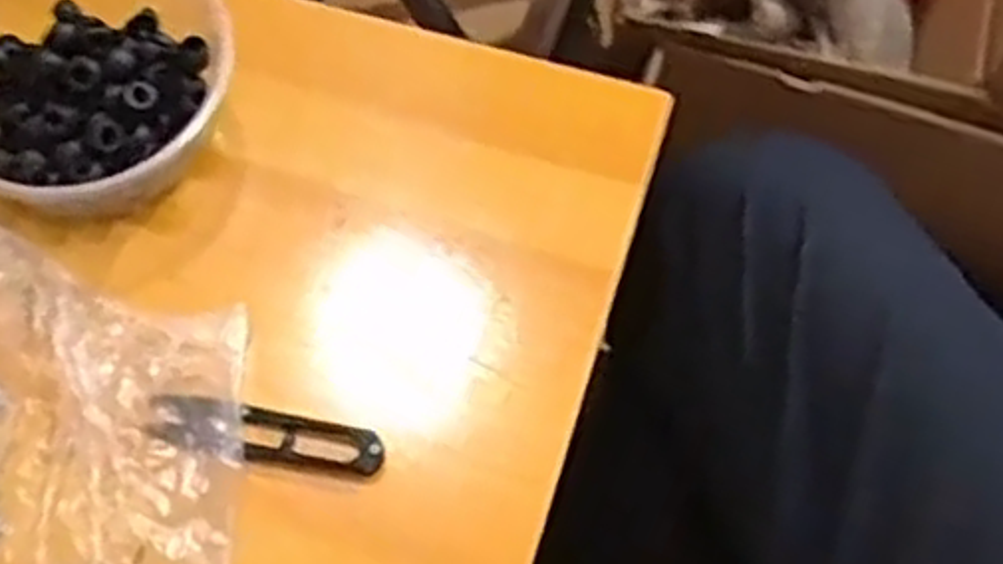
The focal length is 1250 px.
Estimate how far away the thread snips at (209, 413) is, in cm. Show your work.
Endpoints: (153, 404), (384, 451)
Physical span ≈ 9.9 cm
Span in the image = √((384 - 153)² + (451 - 404)²) = 236 px
Depth = focal length · physical span / span in the image = 1250 · 9.9 / 236 = 52.4 cm
